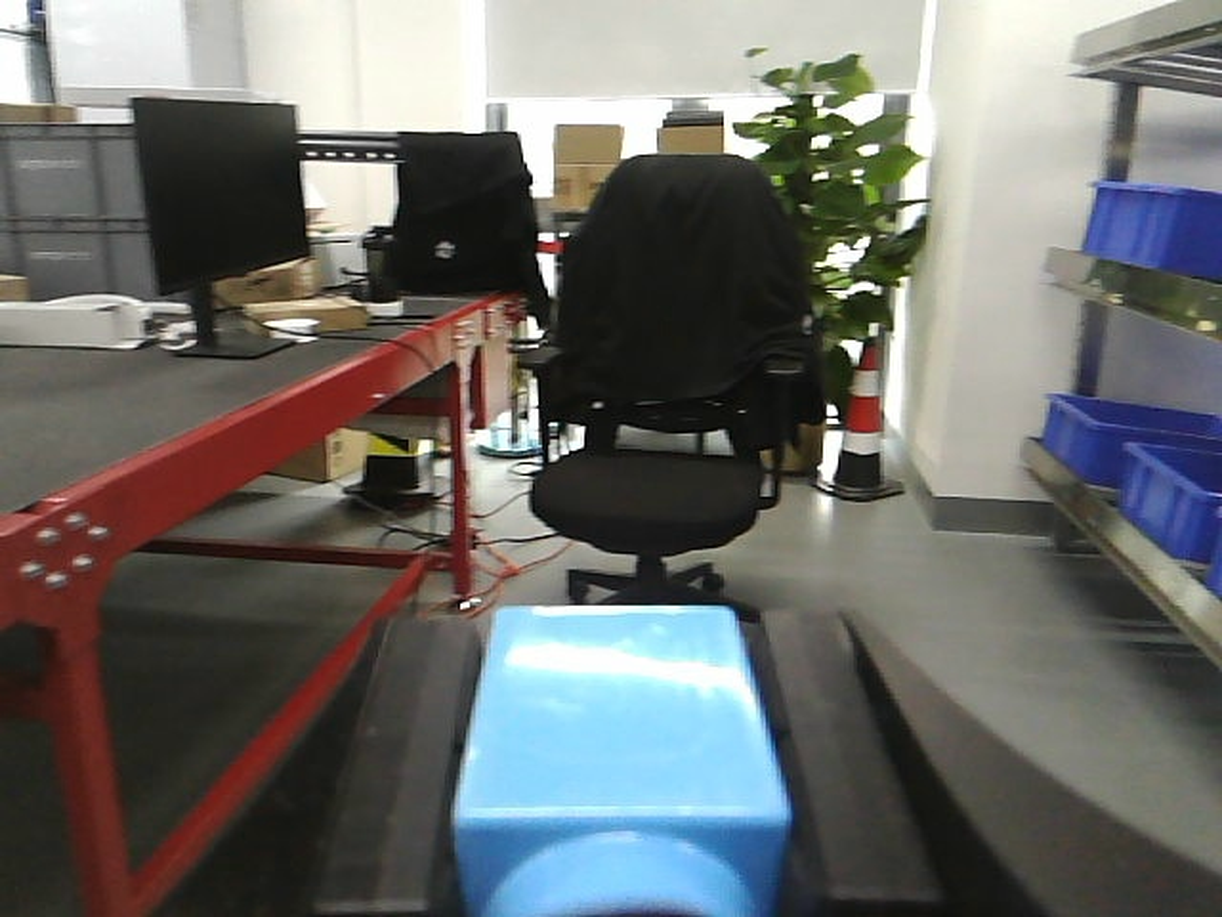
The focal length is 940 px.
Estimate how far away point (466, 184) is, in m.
2.461
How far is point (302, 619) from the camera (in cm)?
239.4
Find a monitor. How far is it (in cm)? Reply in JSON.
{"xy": [218, 161], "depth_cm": 172.5}
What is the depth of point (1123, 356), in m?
2.632
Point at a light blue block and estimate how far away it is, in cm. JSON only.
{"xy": [621, 784], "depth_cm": 8.1}
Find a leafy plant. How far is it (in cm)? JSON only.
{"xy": [837, 167], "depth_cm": 319.5}
